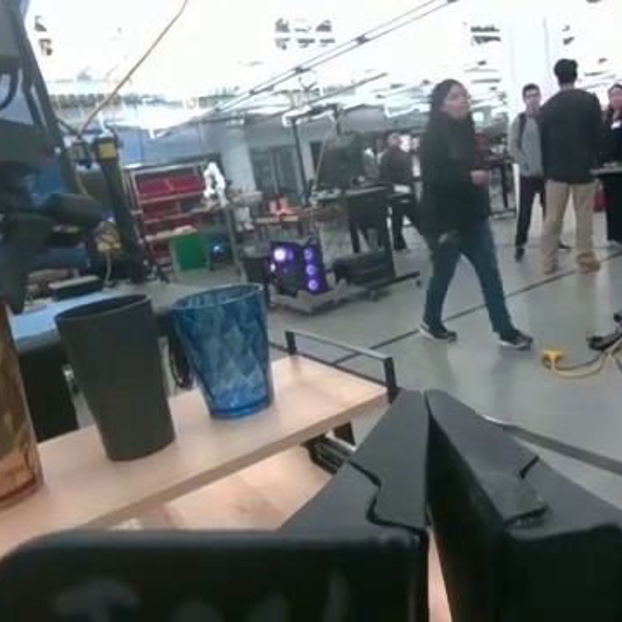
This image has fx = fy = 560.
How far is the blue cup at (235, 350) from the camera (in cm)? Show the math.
True size ≈ 7.6 cm
Edge pixels: (188, 358), (268, 345)
Size in the image = sqrt((268 - 188)^2 + (358 - 345)^2) = 81 px
Depth = focal length * true size / size in the image = 560 * 7.6 / 81 = 52.5 cm
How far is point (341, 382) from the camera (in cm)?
57.9
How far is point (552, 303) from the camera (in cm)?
430.6
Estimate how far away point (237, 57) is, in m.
5.106
